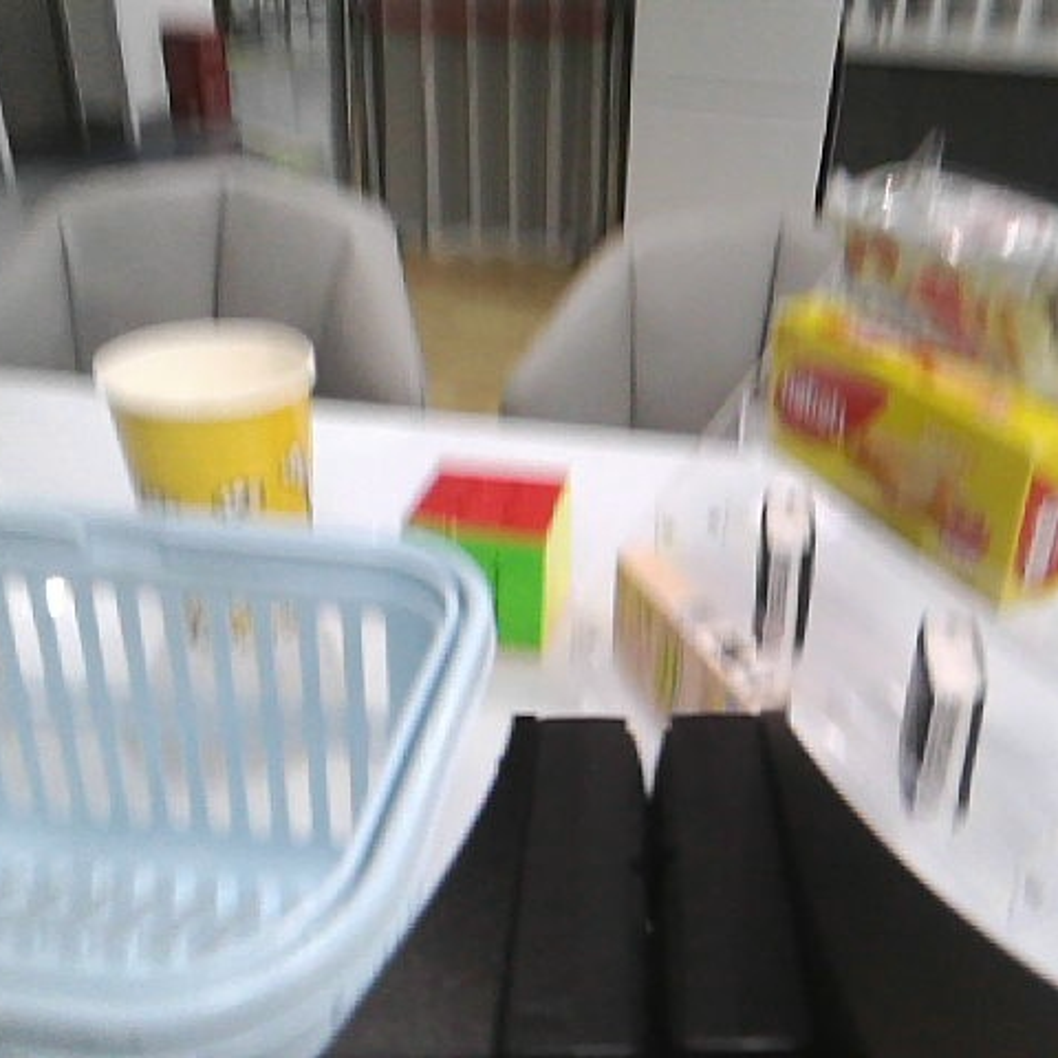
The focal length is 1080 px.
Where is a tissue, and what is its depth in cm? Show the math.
Position in the image: (942, 719)
Edge pixels: (928, 812), (958, 616)
Size in pixels = √((958 - 928)² + (812 - 616)²) = 198 px
True size ≈ 8.4 cm
Distance from the camera = focal length · true size / size in pixels = 1080 · 8.4 / 198 = 45.8 cm
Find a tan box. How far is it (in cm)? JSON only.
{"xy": [668, 629], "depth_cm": 58.5}
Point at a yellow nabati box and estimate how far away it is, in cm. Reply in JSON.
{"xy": [937, 450], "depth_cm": 49.9}
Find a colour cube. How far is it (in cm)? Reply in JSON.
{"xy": [497, 541], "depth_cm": 63.6}
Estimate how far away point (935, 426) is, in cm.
49.6
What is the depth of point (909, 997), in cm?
7.2
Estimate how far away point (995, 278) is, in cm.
49.1
